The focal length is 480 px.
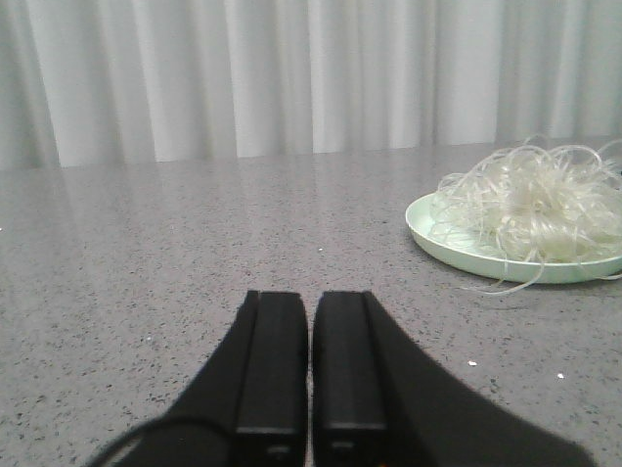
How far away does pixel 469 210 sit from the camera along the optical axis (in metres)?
0.406

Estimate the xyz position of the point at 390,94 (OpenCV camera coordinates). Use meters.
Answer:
(0.129, -0.225, 0.769)

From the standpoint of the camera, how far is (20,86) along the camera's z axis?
0.747m

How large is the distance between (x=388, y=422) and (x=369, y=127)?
75.3cm

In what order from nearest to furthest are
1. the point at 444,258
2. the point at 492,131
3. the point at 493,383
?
1. the point at 493,383
2. the point at 444,258
3. the point at 492,131

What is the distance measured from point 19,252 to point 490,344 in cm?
41.3

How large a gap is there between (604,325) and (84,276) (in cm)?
37.3

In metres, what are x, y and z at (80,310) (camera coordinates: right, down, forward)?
(-0.162, 0.054, 0.342)

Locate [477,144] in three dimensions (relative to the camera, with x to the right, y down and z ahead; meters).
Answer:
(0.273, -0.146, 0.781)

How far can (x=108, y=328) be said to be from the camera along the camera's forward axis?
1.045 feet

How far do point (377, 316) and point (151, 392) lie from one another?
19.6 centimetres

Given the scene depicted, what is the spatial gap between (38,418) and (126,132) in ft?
2.006

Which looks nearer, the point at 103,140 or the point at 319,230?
the point at 319,230

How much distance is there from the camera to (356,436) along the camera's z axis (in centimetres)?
7.6

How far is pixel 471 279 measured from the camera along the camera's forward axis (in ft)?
1.155

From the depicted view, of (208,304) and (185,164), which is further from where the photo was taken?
(185,164)

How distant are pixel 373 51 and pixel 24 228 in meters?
0.542

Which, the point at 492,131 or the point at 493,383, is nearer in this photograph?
the point at 493,383

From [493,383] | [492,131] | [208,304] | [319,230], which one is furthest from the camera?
[492,131]

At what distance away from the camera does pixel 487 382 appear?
0.251 m

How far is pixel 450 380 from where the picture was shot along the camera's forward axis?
7.9 cm

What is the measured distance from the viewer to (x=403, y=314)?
12.32 inches

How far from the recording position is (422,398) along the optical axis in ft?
0.243
